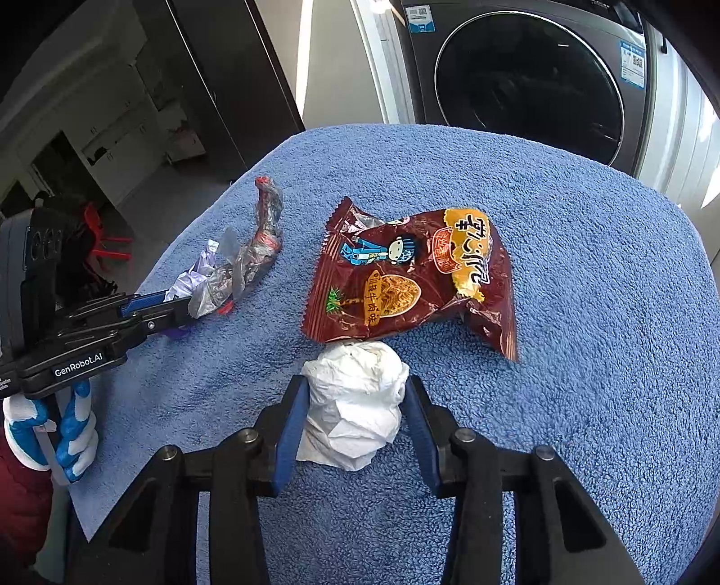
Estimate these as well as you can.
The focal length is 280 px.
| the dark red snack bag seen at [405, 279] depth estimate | 12 cm. |
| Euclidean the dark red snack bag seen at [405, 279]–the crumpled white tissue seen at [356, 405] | 6 cm. |
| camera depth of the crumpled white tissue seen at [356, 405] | 10 cm. |
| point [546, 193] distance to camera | 18 cm. |
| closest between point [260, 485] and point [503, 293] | Point [260, 485]. |
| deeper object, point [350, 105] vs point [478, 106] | Point [350, 105]. |
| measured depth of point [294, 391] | 10 cm. |
